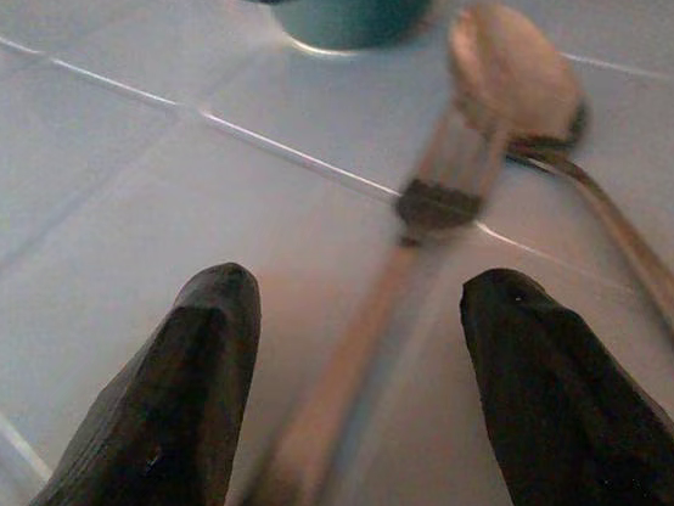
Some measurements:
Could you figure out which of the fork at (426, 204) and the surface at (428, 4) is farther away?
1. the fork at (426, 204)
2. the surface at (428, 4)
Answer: 2
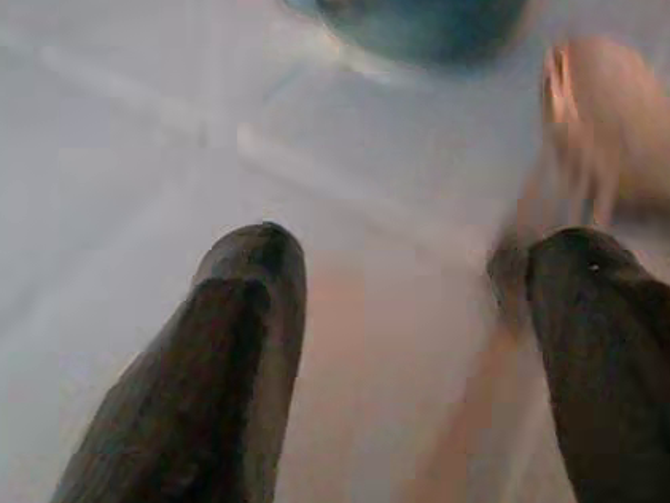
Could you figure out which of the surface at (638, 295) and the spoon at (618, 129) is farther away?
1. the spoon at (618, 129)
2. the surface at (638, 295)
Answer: 1
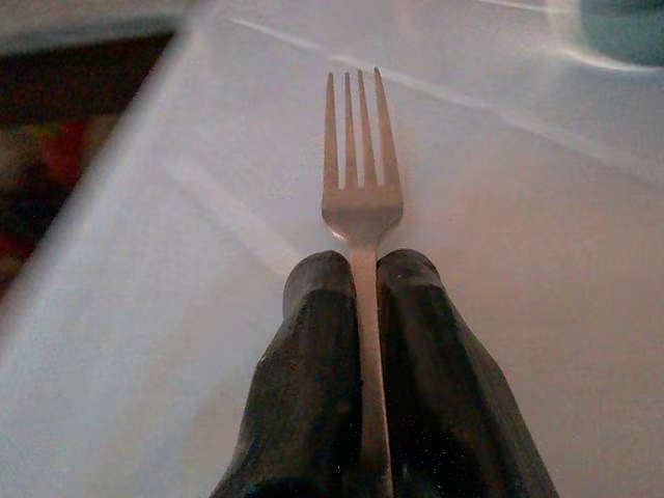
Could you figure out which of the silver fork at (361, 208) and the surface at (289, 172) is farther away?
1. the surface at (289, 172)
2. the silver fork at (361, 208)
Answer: 1
